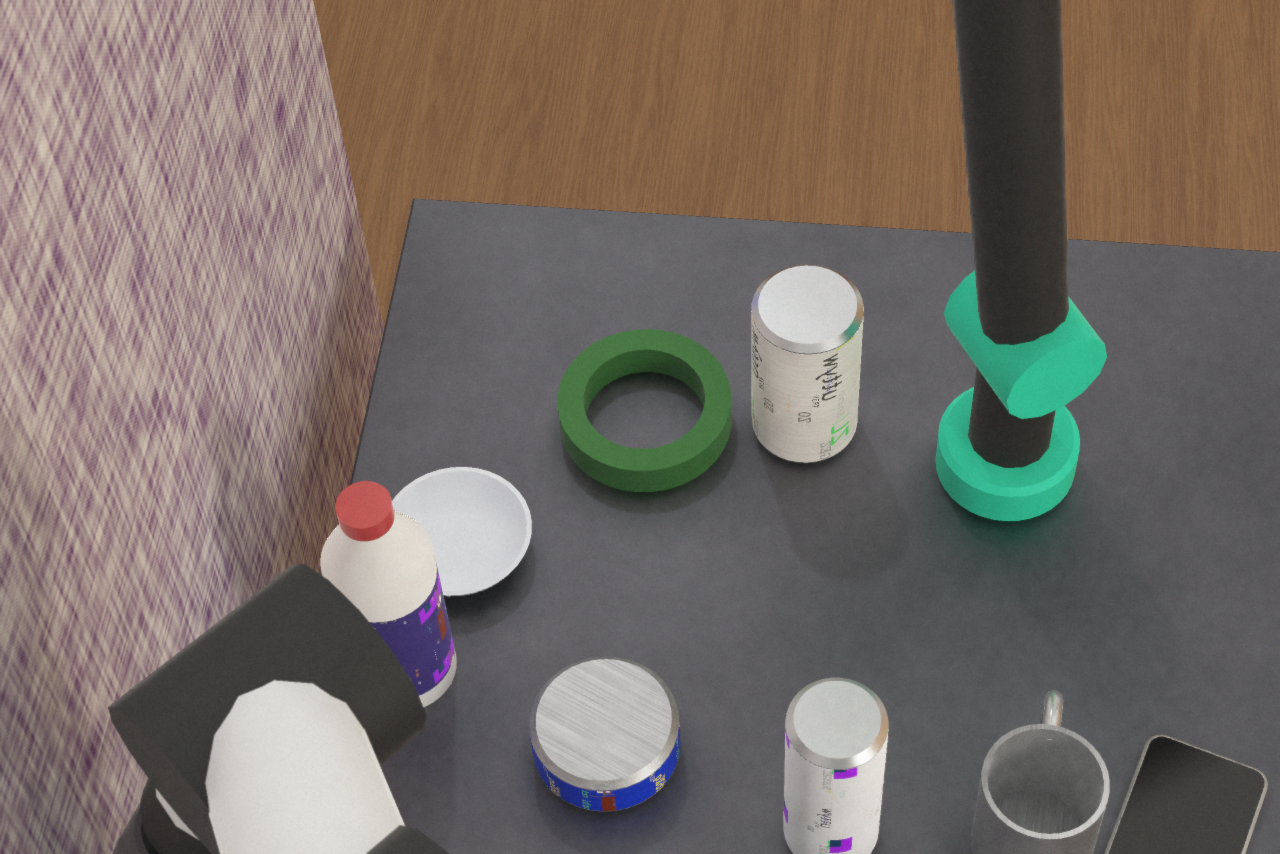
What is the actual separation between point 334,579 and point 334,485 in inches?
13.77

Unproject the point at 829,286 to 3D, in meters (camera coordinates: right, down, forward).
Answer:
(0.112, -0.083, 1.387)

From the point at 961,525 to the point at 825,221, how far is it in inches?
46.36

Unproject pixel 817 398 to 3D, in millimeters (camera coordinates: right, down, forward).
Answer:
(106, -17, 1402)

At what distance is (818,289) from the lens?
138.6 centimetres

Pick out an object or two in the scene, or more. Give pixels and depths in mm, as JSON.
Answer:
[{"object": "can", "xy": [605, 733], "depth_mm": 1322}]

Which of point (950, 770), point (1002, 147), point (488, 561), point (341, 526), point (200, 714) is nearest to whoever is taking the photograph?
point (200, 714)

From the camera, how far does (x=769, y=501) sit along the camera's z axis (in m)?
1.448

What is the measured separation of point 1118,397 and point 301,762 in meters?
0.760

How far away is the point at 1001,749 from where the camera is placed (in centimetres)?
126.6

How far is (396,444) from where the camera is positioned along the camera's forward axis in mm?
1484

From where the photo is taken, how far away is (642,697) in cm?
133.4

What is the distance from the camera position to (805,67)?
2.707 m

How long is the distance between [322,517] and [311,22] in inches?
13.29

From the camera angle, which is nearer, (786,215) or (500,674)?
(500,674)

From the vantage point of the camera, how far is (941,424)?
1.436m

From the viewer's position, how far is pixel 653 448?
4.741 ft

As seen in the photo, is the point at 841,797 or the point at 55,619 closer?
the point at 55,619
